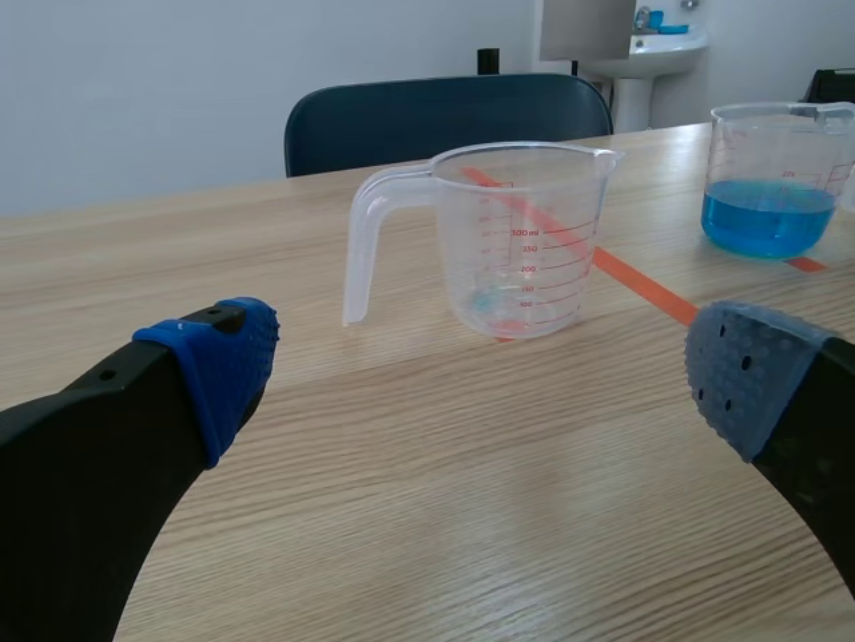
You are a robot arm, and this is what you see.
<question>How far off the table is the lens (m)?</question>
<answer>Approx. 0.152m</answer>
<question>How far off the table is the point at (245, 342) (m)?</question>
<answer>Approx. 0.100m</answer>
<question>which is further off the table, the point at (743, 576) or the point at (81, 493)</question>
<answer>The point at (81, 493)</answer>
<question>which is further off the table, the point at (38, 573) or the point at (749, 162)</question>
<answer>The point at (38, 573)</answer>
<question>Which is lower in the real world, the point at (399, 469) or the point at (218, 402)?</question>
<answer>The point at (399, 469)</answer>
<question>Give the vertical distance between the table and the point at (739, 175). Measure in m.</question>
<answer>Approx. 0.055m</answer>
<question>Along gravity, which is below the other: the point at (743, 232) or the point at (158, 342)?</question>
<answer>The point at (743, 232)</answer>
